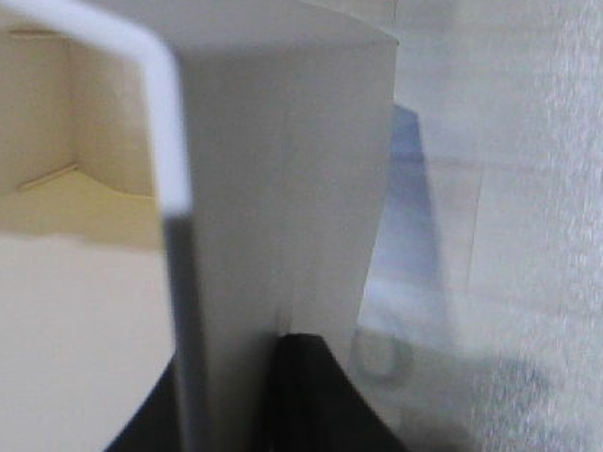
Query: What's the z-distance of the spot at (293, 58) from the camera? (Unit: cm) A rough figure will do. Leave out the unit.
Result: 11
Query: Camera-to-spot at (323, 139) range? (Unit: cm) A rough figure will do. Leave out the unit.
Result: 14
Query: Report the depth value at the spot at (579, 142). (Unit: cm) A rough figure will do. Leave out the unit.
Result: 65
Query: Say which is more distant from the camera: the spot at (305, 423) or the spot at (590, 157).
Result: spot at (590, 157)
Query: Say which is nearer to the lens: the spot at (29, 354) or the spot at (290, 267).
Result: spot at (290, 267)
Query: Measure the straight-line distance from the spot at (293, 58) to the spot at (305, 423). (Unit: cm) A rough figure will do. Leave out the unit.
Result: 5
